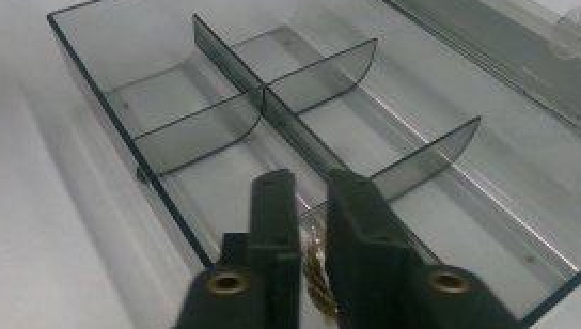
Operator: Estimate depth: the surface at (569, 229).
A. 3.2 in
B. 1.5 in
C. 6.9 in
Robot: C.
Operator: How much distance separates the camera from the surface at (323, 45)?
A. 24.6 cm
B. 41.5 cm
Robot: A.
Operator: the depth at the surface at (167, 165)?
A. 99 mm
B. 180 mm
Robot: B.
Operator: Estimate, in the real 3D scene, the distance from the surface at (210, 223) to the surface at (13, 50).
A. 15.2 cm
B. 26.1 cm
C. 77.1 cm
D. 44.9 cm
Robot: A.
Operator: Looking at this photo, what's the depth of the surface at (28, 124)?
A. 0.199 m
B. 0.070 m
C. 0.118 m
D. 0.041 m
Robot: A.
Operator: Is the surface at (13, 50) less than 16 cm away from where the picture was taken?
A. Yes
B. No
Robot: B.
